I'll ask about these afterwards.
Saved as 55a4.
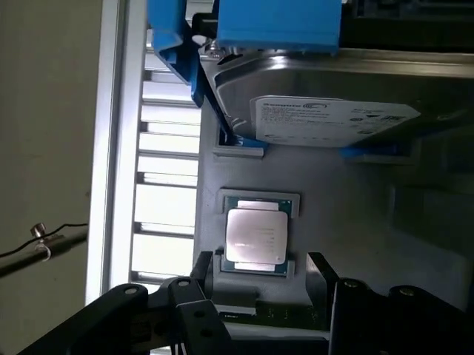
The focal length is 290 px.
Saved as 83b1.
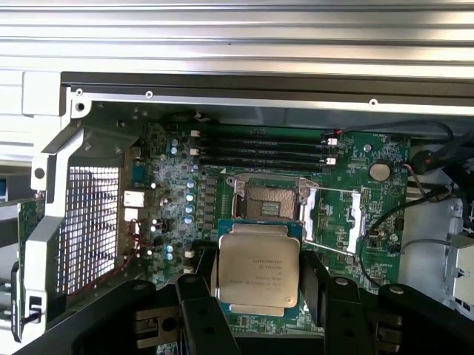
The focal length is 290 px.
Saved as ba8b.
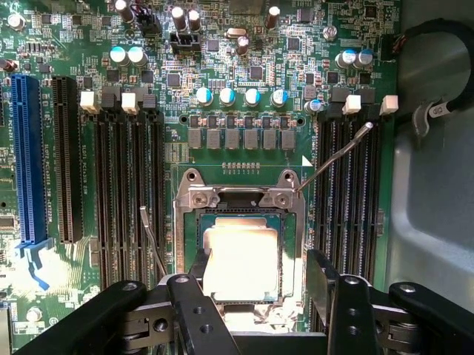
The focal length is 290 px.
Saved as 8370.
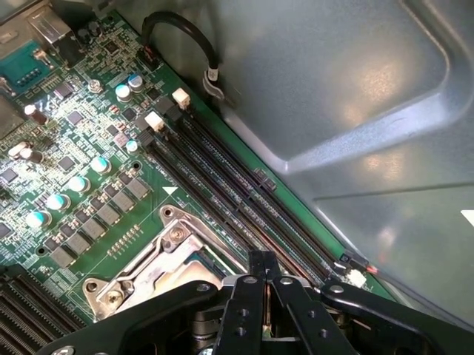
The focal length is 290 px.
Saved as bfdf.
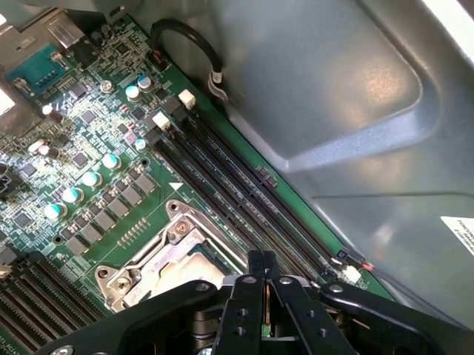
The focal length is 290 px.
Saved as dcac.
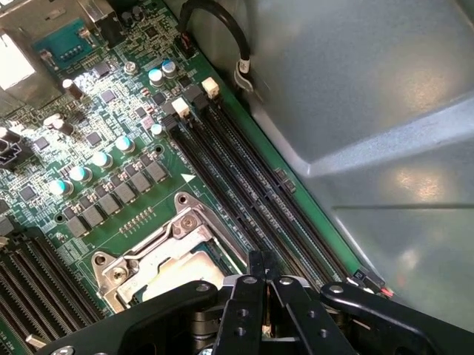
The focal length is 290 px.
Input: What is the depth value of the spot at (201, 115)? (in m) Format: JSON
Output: {"estimate_m": 0.169}
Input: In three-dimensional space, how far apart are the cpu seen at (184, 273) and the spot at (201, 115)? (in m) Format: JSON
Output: {"estimate_m": 0.089}
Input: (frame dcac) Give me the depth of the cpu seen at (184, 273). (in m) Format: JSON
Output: {"estimate_m": 0.158}
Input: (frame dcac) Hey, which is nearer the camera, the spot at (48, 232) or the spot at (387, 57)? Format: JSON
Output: {"estimate": "spot at (387, 57)"}
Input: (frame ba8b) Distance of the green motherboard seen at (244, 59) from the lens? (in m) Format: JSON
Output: {"estimate_m": 0.163}
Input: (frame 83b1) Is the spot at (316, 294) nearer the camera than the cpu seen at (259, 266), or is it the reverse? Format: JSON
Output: {"estimate": "spot at (316, 294)"}
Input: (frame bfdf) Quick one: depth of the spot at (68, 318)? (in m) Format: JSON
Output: {"estimate_m": 0.162}
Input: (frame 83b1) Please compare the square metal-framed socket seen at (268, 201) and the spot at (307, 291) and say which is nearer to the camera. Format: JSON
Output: {"estimate": "spot at (307, 291)"}
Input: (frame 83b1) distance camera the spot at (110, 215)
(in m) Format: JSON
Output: {"estimate_m": 0.304}
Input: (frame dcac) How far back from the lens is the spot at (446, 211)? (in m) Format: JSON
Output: {"estimate_m": 0.089}
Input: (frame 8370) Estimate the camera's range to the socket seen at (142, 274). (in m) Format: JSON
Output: {"estimate_m": 0.158}
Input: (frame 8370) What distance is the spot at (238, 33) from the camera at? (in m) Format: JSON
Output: {"estimate_m": 0.117}
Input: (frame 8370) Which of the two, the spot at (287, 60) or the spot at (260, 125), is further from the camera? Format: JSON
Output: {"estimate": "spot at (260, 125)"}
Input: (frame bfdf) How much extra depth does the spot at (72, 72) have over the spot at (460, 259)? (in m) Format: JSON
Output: {"estimate_m": 0.066}
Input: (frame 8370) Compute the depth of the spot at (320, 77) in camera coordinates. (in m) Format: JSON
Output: {"estimate_m": 0.101}
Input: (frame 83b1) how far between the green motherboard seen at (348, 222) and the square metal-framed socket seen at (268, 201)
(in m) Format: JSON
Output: {"estimate_m": 0.090}
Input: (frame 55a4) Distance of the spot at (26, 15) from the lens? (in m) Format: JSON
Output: {"estimate_m": 1.095}
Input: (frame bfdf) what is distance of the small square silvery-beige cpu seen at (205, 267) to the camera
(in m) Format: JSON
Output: {"estimate_m": 0.174}
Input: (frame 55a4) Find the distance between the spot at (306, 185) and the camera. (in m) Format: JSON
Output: {"estimate_m": 0.213}
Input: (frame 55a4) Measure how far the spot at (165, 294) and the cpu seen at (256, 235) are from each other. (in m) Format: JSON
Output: {"estimate_m": 0.106}
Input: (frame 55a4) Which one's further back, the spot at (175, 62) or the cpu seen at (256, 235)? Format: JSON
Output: {"estimate": "cpu seen at (256, 235)"}
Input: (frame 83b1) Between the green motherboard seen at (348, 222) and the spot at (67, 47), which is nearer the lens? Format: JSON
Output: {"estimate": "green motherboard seen at (348, 222)"}
